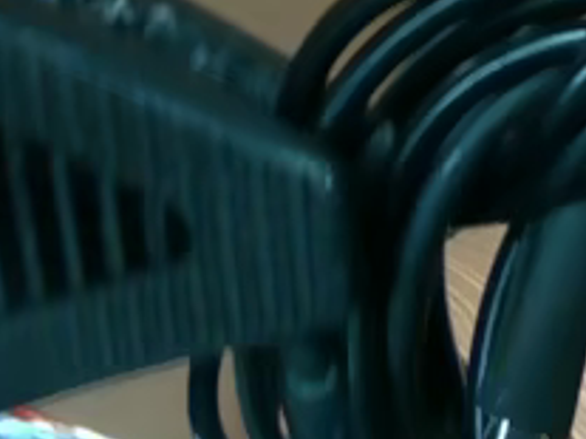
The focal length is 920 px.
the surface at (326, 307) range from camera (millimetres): 86
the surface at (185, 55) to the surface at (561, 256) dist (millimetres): 39
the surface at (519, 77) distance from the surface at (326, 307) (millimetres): 27
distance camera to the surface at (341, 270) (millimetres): 84
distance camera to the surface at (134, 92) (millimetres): 81
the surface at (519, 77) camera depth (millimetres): 81
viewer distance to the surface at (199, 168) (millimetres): 82
